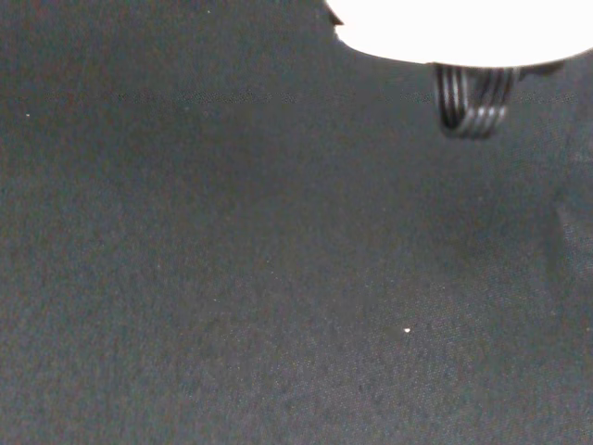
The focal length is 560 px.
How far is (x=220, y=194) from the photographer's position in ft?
0.688

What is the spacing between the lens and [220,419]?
8.24 inches

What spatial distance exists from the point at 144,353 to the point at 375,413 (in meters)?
0.088

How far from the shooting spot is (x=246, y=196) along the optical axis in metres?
0.209

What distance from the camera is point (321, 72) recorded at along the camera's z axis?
208mm

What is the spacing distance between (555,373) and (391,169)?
0.306 ft

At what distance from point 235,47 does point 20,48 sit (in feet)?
0.264

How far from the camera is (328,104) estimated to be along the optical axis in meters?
0.208

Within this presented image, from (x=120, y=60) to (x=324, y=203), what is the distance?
3.63 inches

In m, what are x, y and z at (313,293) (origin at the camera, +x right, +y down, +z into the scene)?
(0.005, 0.026, 0.208)

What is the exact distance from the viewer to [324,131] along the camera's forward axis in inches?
8.19

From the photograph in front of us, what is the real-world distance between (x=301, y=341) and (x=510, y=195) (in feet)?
0.303

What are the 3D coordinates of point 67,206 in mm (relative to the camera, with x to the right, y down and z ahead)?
(-86, -6, 212)

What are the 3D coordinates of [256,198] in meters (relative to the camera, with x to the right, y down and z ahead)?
(-0.016, -0.009, 0.209)

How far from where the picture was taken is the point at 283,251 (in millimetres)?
209

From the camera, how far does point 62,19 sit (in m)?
0.212

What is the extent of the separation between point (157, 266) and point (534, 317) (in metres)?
0.138

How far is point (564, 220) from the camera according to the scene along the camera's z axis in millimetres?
204
